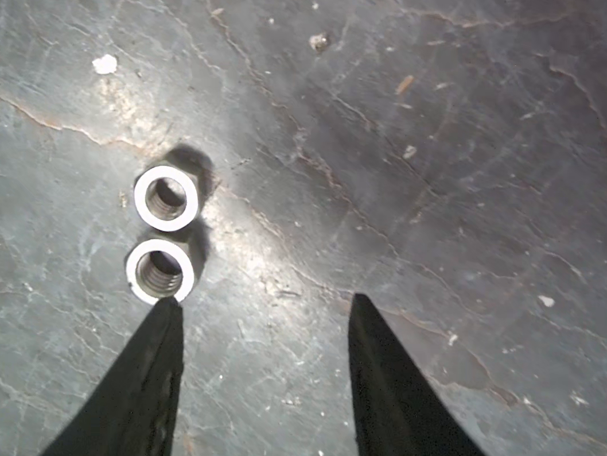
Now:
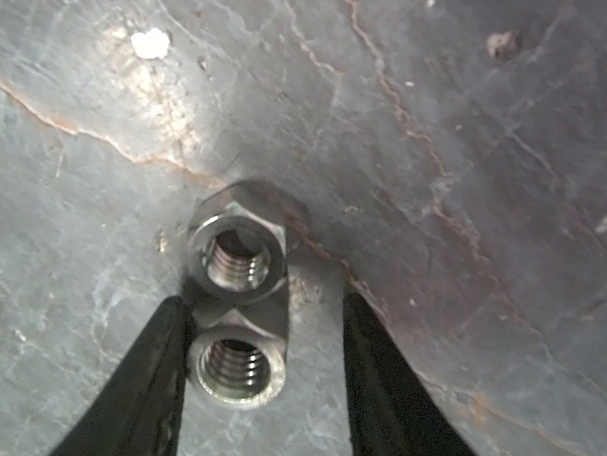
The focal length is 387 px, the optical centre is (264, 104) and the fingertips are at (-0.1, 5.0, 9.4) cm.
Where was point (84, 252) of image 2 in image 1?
[71, 215]
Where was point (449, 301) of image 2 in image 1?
[321, 220]
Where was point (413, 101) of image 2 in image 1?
[272, 83]
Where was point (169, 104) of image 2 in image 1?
[120, 102]
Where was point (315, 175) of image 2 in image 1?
[218, 139]
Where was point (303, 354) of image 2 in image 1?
[229, 274]
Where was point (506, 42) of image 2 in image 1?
[320, 40]
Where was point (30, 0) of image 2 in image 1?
[28, 44]
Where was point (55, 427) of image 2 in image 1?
[56, 362]
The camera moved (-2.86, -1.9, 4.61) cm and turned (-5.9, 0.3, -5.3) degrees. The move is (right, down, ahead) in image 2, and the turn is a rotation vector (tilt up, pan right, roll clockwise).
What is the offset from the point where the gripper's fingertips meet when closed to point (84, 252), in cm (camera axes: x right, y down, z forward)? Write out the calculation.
In image 1: (71, 215)
Lens distortion: small
Corrected for the turn = (71, 215) rotated by (5.9, -0.3, 5.3) degrees = (65, 155)
Parallax in y = 155 − 252 = -97 px
Pixels from centre = 155 − 104 = 51 px
Depth = (focal length × move down − pixels from centre × move ahead) ÷ parallax = (387 × (-1.9) − 51 × 4.61) ÷ (-97) = (-735.3 − 235.11) ÷ (-97) = -970.41 ÷ (-97) = 10.0 cm
Right of the camera ≈ -4.7 cm
Down from the camera ≈ 3.6 cm
Offset = (right, down, depth) − fingertips = (-4.7, 3.6, 10.0) − (-0.1, 5.0, 9.4) = (-4.6, -1.4, 0.6) cm
Between the fingers? maybe
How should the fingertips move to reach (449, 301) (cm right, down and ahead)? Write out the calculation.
In image 1: (321, 220)
Lens distortion: small
Corrected for the turn = (321, 220) rotated by (5.9, -0.3, 5.3) degrees = (309, 182)
Parallax in x = 309 − 449 = -140 px
Pixels from centre = 309 − 264 = 45 px
Depth = (focal length × move right − pixels from centre × move ahead) ÷ parallax = (387 × (-2.86) − 45 × 4.61) ÷ (-140) = (-1106.82 − 207.45) ÷ (-140) = -1314.27 ÷ (-140) = 9.4 cm
Right of the camera ≈ 4.5 cm
Down from the camera ≈ 4.5 cm
Offset = (right, down, depth) − fingertips = (4.5, 4.5, 9.4) − (-0.1, 5.0, 9.4) = (4.6, -0.5, 0.0) cm
Between the fingers? maybe
